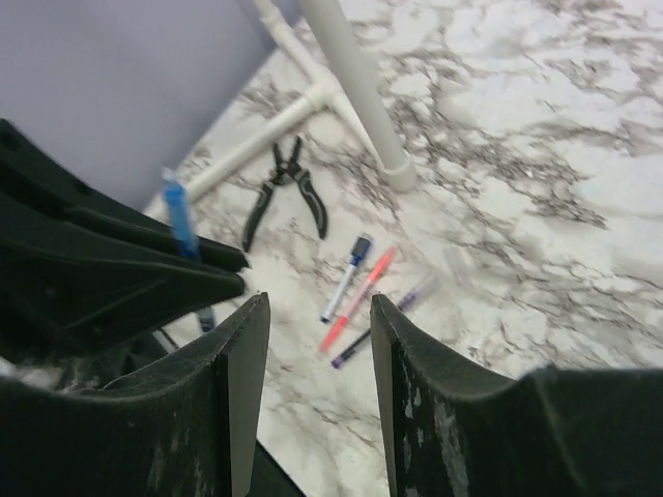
Someone ordered these by distance from the lens, farthest first: the blue pen at pixel (173, 192), then the blue-capped pen at pixel (363, 245). Is that correct or wrong?
=> wrong
If the blue pen at pixel (173, 192) shifted slightly left in the frame, would the horizontal distance between the blue pen at pixel (173, 192) and the blue-capped pen at pixel (363, 245) shrink?
=> no
A crop window starts centred on the image; to bring it closer to the blue pen at pixel (173, 192), should it slide right or left?
=> left
